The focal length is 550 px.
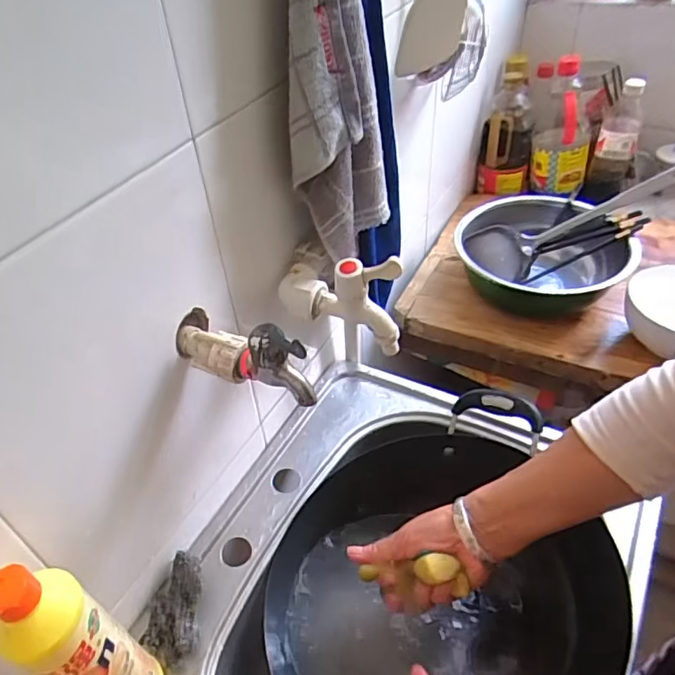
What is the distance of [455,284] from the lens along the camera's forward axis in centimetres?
93.7

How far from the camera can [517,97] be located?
1073mm

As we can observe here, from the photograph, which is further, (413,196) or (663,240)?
(413,196)

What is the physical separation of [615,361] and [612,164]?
0.48 metres

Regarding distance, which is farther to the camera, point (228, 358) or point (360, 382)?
point (360, 382)

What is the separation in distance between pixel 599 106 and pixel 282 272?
2.792ft

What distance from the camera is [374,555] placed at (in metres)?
0.50

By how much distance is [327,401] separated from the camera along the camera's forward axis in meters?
0.71

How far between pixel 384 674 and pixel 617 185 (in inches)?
39.55

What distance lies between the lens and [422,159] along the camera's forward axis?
1119 millimetres

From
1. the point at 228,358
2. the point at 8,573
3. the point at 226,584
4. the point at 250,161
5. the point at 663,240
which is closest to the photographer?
the point at 8,573

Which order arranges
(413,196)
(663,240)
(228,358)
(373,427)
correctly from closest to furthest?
(228,358) → (373,427) → (663,240) → (413,196)

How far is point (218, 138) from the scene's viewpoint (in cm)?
44.2

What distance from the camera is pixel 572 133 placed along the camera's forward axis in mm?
1073

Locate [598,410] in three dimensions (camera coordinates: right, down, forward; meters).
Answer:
(0.208, 0.059, 0.451)

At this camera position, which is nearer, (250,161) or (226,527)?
(250,161)

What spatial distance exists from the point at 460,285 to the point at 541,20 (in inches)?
22.86

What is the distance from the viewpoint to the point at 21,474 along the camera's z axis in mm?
351

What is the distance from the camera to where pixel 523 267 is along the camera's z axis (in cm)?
90.1

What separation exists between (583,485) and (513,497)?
2.20 inches

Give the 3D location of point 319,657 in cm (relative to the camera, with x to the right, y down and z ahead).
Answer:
(-1.8, 31.2, 53.0)

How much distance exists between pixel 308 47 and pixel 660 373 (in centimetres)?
36.1

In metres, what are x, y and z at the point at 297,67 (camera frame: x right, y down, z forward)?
(-0.031, -0.207, 0.427)
